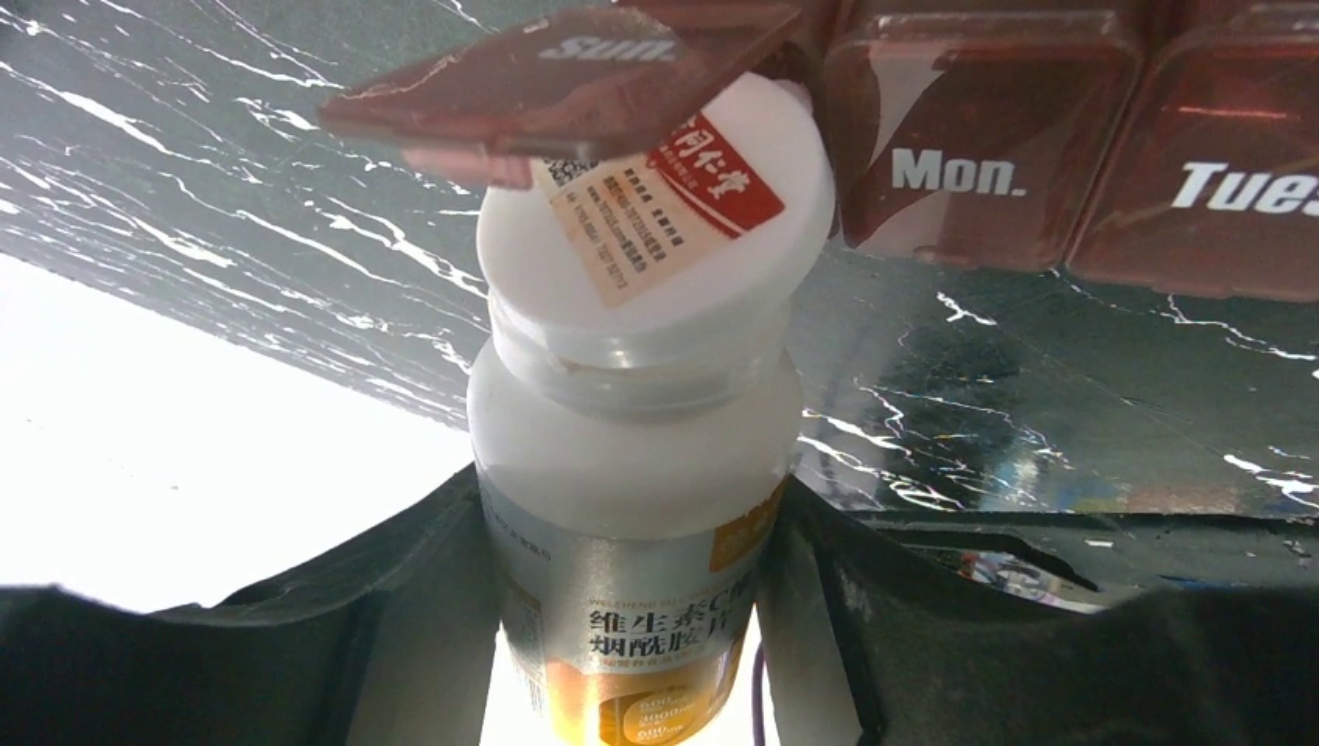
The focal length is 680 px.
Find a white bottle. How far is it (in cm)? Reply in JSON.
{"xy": [630, 418], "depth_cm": 8.5}
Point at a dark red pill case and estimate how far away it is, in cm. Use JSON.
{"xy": [996, 140], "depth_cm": 7.1}
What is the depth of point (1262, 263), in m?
0.07
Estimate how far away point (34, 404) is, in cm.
51.2
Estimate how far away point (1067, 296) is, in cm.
12.9
